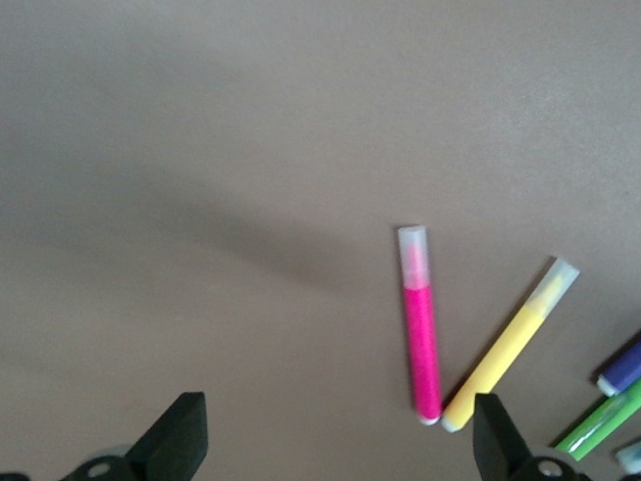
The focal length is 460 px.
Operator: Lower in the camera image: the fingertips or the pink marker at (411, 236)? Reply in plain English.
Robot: The fingertips are lower in the camera image.
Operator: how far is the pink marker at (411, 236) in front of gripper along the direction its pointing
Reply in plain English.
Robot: 0.102 m from the fingertips.
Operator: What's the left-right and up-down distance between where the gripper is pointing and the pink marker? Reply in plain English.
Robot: 0.034 m right and 0.061 m up should do it.
